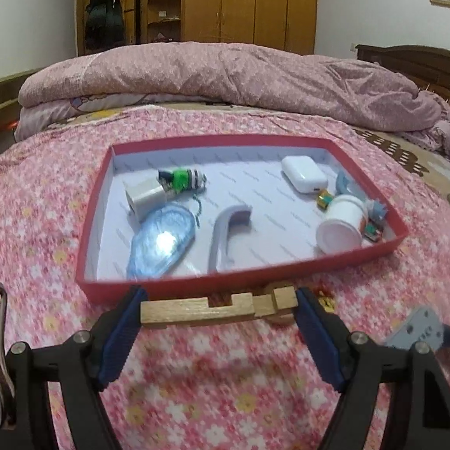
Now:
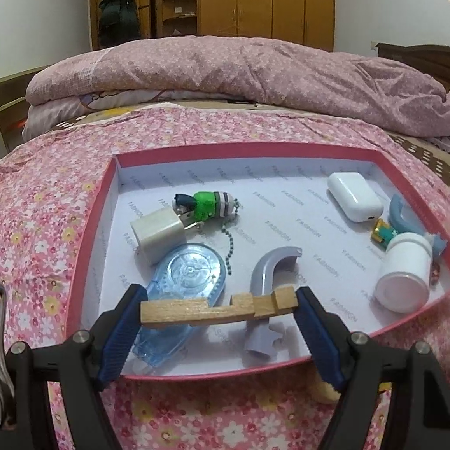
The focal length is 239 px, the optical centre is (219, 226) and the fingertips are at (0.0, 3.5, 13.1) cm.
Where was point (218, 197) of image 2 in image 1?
[190, 174]
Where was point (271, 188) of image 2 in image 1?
[234, 169]
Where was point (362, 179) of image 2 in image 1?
[311, 161]
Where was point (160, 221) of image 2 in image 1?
[147, 187]
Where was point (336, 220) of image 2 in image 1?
[286, 192]
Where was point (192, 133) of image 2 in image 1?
[173, 130]
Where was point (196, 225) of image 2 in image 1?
[174, 193]
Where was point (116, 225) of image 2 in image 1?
[112, 196]
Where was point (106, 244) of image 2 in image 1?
[105, 210]
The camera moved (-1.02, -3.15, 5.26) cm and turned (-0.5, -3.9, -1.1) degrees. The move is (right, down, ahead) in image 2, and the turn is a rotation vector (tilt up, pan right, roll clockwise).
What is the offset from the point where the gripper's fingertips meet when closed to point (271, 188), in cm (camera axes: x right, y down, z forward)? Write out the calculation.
Match in image 1: (234, 169)
Lens distortion: small
Without the rotation = (234, 169) rotated by (0.5, 3.9, 1.1) degrees = (252, 167)
Shift in y = 167 - 188 = -21 px
Pixels from centre = 167 - 226 = -59 px
Depth = (focal length * move down - pixels from centre * move ahead) / shift = (239 * (-3.15) - (-59) * 5.26) / (-21) = (-752.85 - (-310.34)) / (-21) = -442.51 / (-21) = 21.1 cm
Right of the camera ≈ 4.8 cm
Down from the camera ≈ -3.5 cm
From the fingertips = (right, down, depth) - fingertips = (4.8, -3.5, 21.1) - (0.0, 3.5, 13.1) = (4.8, -7.0, 8.0) cm
Between the fingers? no
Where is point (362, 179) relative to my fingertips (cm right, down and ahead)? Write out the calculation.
Match in image 1: (311, 161)
Lens distortion: too large to triangulate
Estimated depth ≈ 19.2 cm
Right of the camera ≈ 13.4 cm
Down from the camera ≈ -4.4 cm
From the fingertips = (right, down, depth) - fingertips = (13.4, -4.4, 19.2) - (0.0, 3.5, 13.1) = (13.4, -7.9, 6.1) cm
Between the fingers? no
